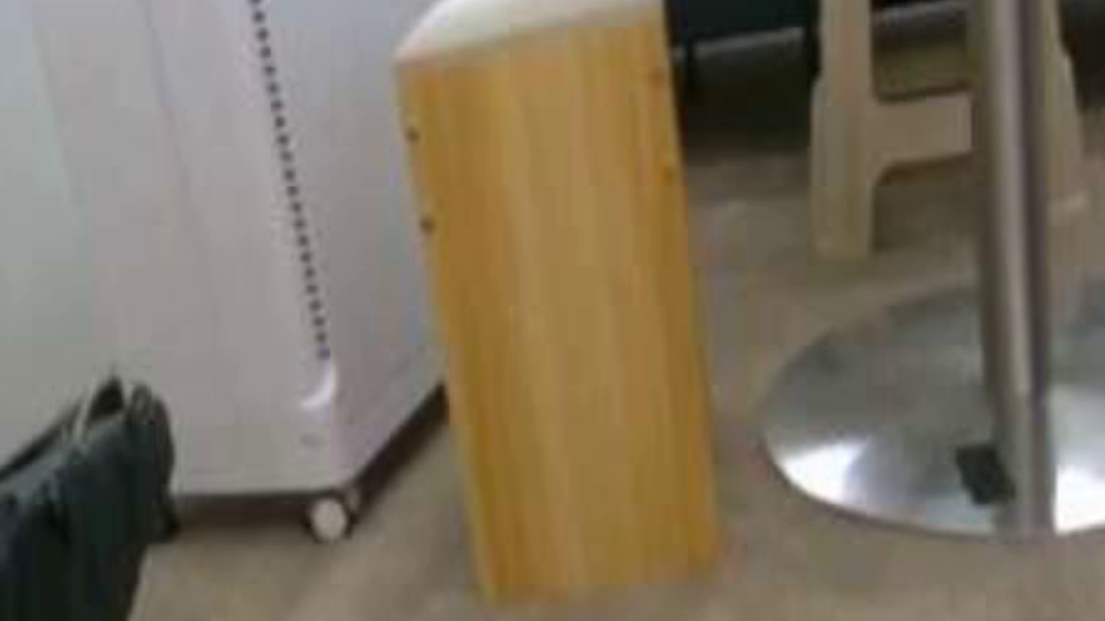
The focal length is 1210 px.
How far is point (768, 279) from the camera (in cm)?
164.5
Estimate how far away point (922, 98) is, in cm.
162.6
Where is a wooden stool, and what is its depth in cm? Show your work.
Position in the image: (540, 113)
Endpoints: (432, 290), (689, 258)
Size in pixels = sqrt((689 - 432)**2 + (290 - 258)**2) = 259 px
Real size ~ 22.3 cm
Depth = focal length * real size / size in pixels = 1210 * 22.3 / 259 = 104.2 cm
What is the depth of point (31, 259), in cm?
164.9
